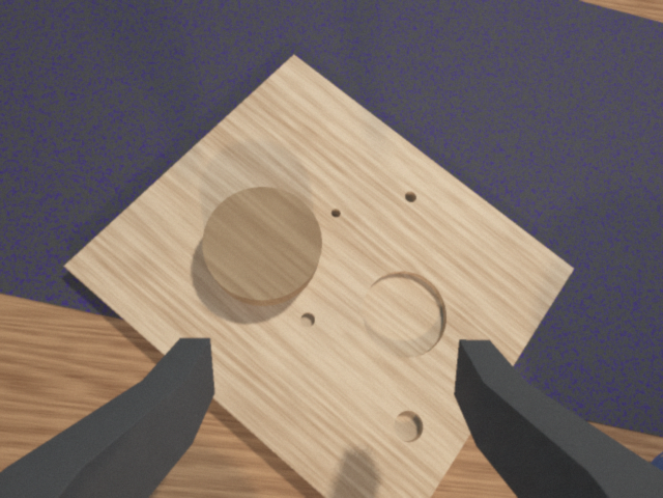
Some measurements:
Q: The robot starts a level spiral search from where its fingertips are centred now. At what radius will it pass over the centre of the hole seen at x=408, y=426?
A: 4.7 cm.
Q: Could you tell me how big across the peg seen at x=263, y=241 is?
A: 5.4 cm.
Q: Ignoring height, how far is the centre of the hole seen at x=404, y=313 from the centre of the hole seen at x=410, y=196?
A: 6.2 cm.
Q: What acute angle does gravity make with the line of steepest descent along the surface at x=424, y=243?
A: 90°.
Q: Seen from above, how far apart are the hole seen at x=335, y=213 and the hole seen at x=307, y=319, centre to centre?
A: 5.6 cm.
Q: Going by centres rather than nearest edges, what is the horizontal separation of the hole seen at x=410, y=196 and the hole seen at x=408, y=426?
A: 11.2 cm.
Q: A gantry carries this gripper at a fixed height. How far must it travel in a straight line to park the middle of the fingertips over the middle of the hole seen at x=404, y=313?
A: 5.0 cm.
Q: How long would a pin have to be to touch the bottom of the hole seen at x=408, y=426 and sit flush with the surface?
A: 0.5 cm.
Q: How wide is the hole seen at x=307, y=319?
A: 0.7 cm.
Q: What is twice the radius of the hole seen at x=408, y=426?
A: 1.3 cm.
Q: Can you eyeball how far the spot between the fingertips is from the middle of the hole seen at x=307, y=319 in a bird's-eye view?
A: 2.4 cm.
